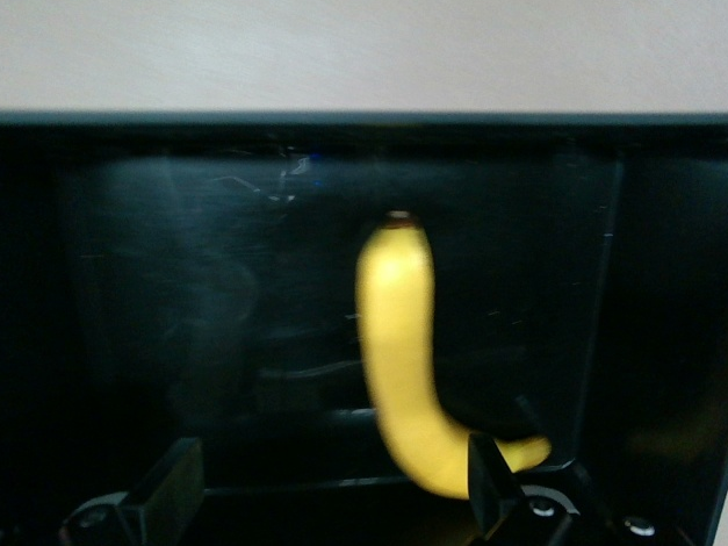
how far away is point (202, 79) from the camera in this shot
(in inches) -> Roughly 8.7 in.
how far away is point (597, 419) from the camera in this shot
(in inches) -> Roughly 11.2 in.
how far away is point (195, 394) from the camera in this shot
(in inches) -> Roughly 10.7 in.
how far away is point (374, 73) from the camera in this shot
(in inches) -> Roughly 9.0 in.
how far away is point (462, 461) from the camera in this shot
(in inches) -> Roughly 10.4 in.
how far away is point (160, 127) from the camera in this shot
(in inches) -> Roughly 5.9 in.
